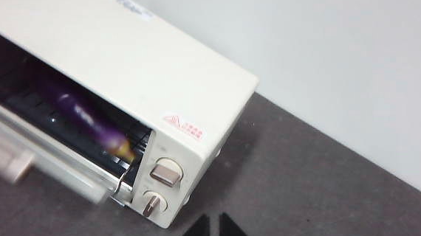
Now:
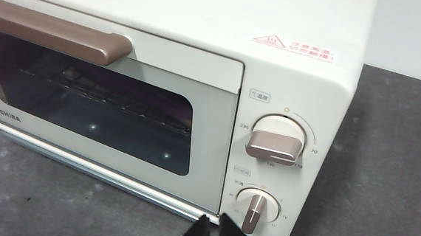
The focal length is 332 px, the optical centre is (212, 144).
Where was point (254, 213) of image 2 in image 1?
[150, 206]
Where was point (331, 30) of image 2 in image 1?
[211, 116]
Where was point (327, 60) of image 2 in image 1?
[198, 139]
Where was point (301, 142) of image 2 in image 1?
[180, 175]
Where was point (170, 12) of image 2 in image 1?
[121, 87]
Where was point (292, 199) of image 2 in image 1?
[174, 202]
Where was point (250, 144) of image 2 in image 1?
[152, 172]
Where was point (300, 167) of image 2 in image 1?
[179, 186]
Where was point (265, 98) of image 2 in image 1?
[164, 150]
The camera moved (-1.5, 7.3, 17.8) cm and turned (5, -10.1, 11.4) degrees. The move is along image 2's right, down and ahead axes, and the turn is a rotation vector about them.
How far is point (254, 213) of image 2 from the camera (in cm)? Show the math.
In image 1: (150, 206)
Lens distortion: small
Corrected for the turn = (150, 206) rotated by (-5, 10.1, -11.4) degrees = (225, 241)
Shift in x = 225 - 254 = -29 px
Pixels from centre = 225 - 212 = 13 px
Depth = (focal length * move right - pixels from centre * move ahead) / shift = (332 * (-1.5) - 13 * 17.8) / (-29) = (-498 - 231.4) / (-29) = -729.4 / (-29) = 25.2 cm
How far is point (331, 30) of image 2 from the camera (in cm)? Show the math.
In image 1: (211, 116)
Lens distortion: small
Corrected for the turn = (211, 116) rotated by (-5, 10.1, -11.4) degrees = (267, 140)
Shift in y = 140 - 30 = 110 px
Pixels from centre = 140 - 144 = -4 px
Depth = (focal length * move down - pixels from centre * move ahead) / shift = (332 * 7.3 - (-4) * 17.8) / 110 = (2423.6 - (-71.2)) / 110 = 2494.8 / 110 = 22.7 cm
